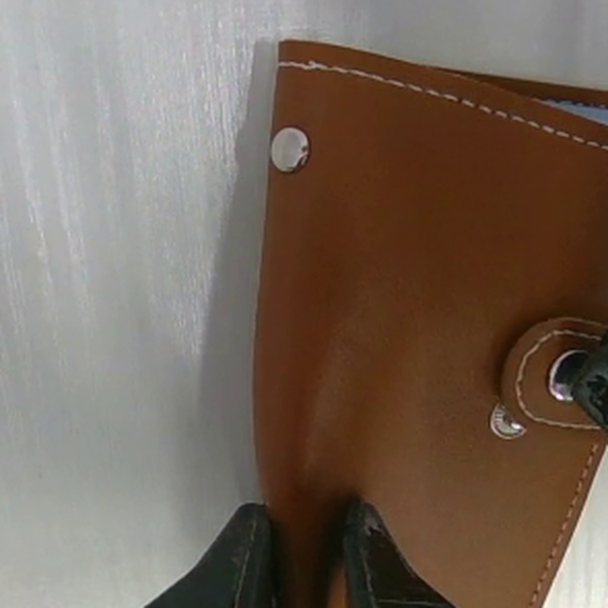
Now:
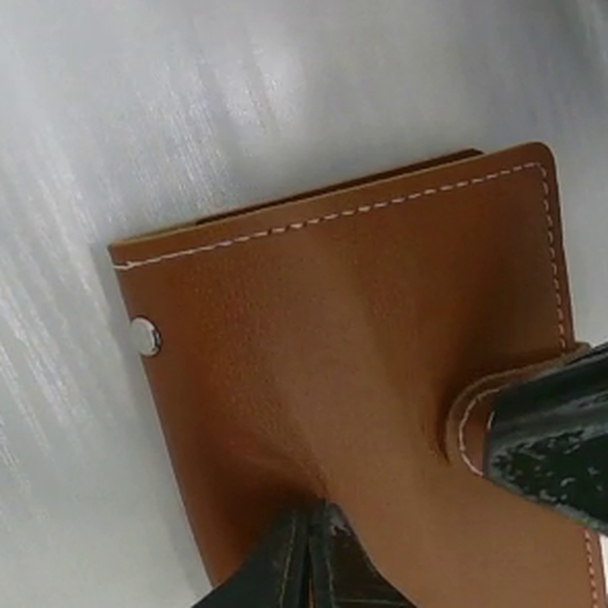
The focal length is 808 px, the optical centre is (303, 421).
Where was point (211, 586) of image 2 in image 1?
[234, 453]
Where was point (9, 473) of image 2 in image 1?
[75, 258]
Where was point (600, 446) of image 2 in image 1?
out of view
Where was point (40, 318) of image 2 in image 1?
[165, 101]
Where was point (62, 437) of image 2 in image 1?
[143, 240]
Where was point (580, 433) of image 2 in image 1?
out of view
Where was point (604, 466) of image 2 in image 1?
out of view
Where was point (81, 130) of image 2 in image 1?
out of view
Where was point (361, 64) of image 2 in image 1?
out of view
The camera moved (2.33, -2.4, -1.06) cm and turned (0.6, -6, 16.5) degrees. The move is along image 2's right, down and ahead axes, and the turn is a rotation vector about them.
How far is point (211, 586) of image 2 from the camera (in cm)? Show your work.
In image 1: (234, 453)
Lens distortion: small
Without the rotation = (234, 453) rotated by (-0.6, 6, -16.5) degrees = (331, 467)
Shift in x = 331 − 211 = 120 px
Pixels from centre = 331 − 303 = 28 px
Depth = (focal length × move right − pixels from centre × move ahead) / shift = (808 × 2.33 − 28 × (-1.06)) / 120 = (1882.64 − (-29.68)) / 120 = 1912.32 / 120 = 15.9 cm
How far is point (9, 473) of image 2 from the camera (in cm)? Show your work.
In image 1: (75, 258)
Lens distortion: small
Without the rotation = (75, 258) rotated by (-0.6, 6, -16.5) degrees = (129, 328)
Shift in y = 328 − 473 = -145 px
Pixels from centre = 328 − 421 = -93 px
Depth = (focal length × move down − pixels from centre × move ahead) / shift = (808 × (-2.4) − (-93) × (-1.06)) / (-145) = (-1939.2 − 98.58) / (-145) = -2037.78 / (-145) = 14.1 cm
